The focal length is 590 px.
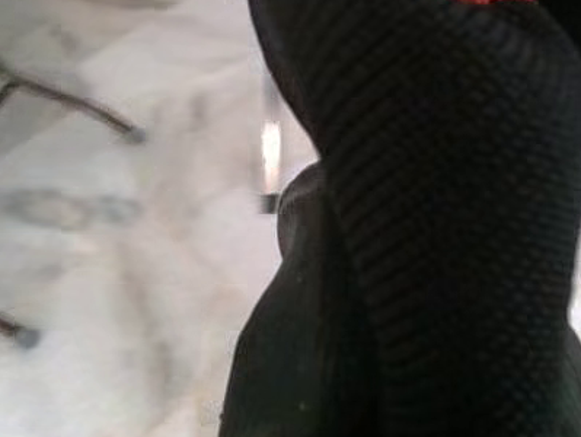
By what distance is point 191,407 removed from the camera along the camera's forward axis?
0.790 m

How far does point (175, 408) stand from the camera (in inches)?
31.17

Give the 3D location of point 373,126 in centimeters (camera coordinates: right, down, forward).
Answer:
(0.9, -1.0, 6.2)

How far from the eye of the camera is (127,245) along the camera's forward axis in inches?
36.45

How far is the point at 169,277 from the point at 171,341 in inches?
3.85

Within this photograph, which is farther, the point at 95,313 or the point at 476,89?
the point at 95,313

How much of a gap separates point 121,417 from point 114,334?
0.114 metres

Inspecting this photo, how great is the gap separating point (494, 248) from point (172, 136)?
1024 mm

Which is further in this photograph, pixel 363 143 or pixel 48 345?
pixel 48 345

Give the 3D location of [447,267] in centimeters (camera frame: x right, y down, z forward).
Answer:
(1.7, 0.5, 6.2)

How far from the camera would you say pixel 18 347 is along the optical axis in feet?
2.857

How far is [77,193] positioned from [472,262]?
39.49 inches

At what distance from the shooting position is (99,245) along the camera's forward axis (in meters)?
0.931

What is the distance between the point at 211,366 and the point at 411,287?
78.0 centimetres

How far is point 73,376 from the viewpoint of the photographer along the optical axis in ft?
2.727

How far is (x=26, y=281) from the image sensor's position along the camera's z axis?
91.0 cm

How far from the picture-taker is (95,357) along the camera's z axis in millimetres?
839

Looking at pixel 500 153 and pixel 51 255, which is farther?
pixel 51 255

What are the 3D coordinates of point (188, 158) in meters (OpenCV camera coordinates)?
(-0.172, -0.104, 1.014)

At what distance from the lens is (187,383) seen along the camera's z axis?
806 mm
